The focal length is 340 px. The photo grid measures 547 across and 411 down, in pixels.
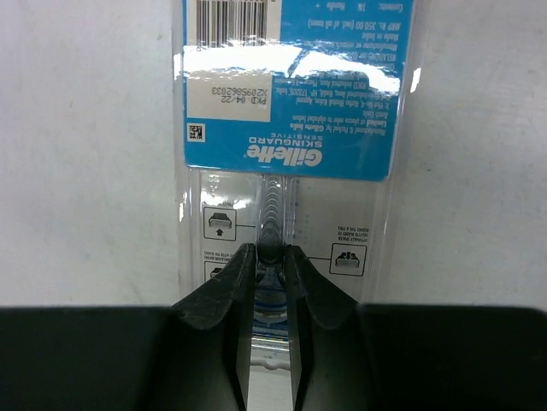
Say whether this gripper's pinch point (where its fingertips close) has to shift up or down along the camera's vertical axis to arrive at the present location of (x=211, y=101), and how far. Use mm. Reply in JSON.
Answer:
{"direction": "up", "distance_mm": 59}

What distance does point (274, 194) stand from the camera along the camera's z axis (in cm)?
15.0

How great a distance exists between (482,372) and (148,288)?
0.176m

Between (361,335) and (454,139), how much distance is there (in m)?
0.134

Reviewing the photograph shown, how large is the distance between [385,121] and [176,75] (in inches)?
3.55

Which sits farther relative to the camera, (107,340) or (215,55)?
(215,55)

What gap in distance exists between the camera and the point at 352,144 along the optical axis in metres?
0.131

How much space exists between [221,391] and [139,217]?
0.122 m

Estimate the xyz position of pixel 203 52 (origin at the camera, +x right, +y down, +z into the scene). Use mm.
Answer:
(-26, -59, 129)

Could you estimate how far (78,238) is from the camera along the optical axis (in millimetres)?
177

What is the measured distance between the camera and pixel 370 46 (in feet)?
0.395

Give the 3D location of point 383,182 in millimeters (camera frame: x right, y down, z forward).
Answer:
(49, -9, 148)

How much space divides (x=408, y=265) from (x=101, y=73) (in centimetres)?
16.6

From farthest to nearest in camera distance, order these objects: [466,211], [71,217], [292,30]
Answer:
[71,217] > [466,211] > [292,30]

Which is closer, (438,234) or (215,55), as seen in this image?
(215,55)

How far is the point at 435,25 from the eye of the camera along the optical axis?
0.425ft

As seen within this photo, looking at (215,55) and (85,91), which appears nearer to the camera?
(215,55)

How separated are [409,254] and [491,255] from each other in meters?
0.036

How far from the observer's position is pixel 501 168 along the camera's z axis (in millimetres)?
142

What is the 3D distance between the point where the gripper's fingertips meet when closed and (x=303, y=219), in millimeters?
22

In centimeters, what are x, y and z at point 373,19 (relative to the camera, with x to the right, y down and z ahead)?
(3.6, -6.6, 11.8)

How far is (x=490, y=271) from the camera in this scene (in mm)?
155

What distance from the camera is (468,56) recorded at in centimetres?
13.1

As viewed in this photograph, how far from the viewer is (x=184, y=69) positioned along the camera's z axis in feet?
0.433

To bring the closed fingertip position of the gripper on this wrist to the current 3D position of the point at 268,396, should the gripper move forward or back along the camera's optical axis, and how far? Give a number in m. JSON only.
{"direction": "forward", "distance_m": 0.043}

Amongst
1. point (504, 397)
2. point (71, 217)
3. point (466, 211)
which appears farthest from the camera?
point (71, 217)

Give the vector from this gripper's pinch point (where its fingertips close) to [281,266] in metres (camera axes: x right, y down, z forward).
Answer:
(0.007, 0.009, 0.002)
